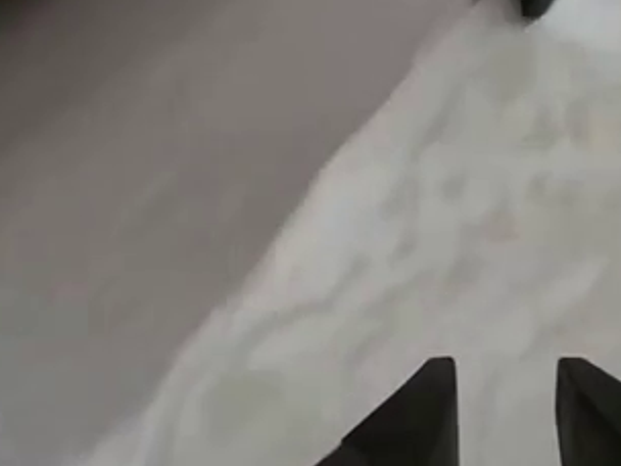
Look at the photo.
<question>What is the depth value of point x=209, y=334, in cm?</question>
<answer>17.8 cm</answer>
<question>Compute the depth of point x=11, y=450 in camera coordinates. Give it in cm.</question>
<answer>18.3 cm</answer>
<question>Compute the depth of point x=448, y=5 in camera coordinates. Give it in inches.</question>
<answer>11.2 in</answer>
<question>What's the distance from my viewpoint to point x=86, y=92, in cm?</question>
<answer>26.8 cm</answer>
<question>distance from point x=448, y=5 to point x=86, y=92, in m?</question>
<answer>0.148 m</answer>
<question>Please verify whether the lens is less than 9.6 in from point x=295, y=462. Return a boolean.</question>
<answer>true</answer>
